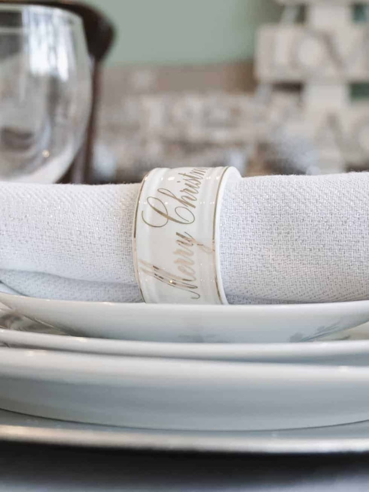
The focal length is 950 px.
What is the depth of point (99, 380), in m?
0.268
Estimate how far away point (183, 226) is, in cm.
32.3
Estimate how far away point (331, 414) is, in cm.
27.6
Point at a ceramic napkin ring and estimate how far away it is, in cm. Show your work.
Location: (180, 235)
Edges: (174, 303), (186, 167)
Apparent size = sqrt((186 - 174)^2 + (303 - 167)^2) = 137 px
Real size: about 4.7 cm
Depth = focal length * real size / apparent size = 950 * 4.7 / 137 = 32.6 cm
